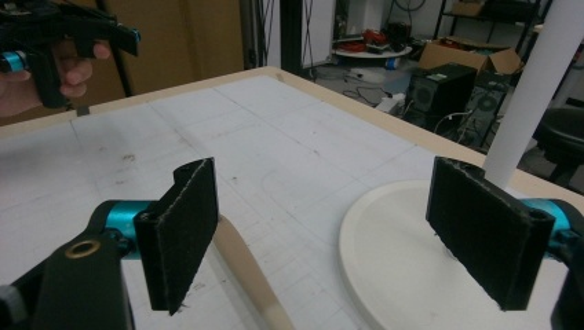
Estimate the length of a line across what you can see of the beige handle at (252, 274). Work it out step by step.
Real size ≈ 1.9 cm
Edges: (240, 282), (261, 269)
Apparent size = √((261 - 240)² + (282 - 269)²) = 25 px
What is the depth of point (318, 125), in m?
0.481
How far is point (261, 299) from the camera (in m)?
0.220
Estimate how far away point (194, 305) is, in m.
0.232
